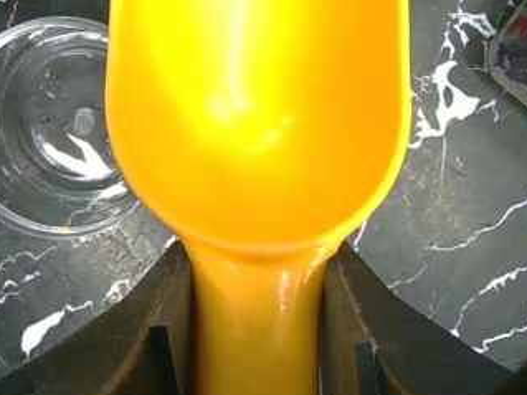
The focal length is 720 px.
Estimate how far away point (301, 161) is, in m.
0.149
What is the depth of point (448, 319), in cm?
34.8
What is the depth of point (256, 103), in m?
0.157
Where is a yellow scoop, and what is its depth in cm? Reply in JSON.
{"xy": [256, 109], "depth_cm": 15.7}
